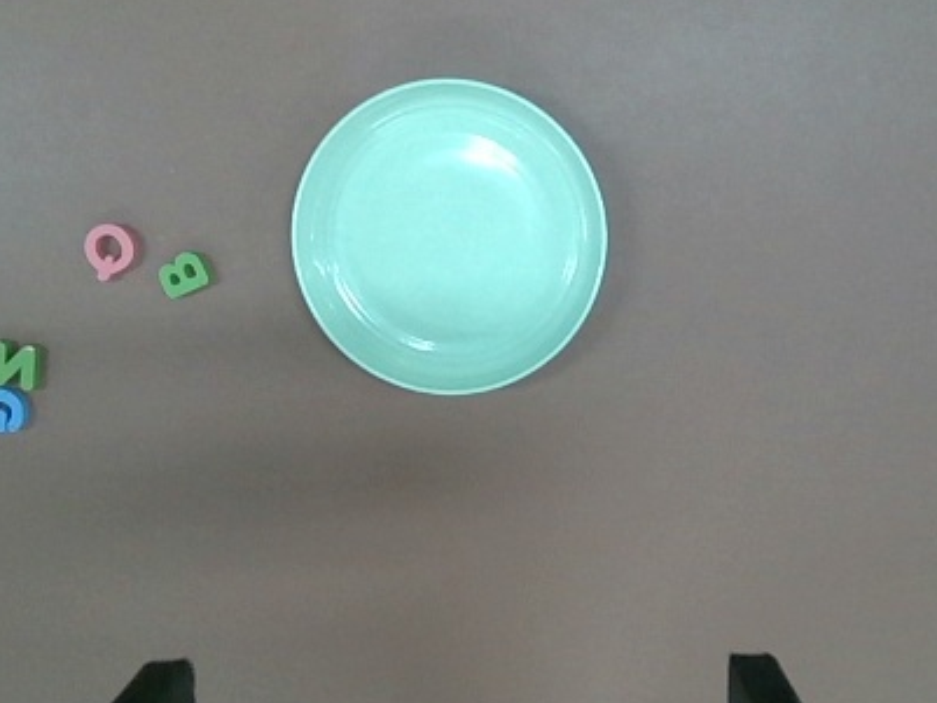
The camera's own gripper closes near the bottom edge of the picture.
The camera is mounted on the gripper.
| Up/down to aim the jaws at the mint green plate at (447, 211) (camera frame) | Up. |
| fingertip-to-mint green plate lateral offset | 3 cm to the left. |
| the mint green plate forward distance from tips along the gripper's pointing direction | 44 cm. |
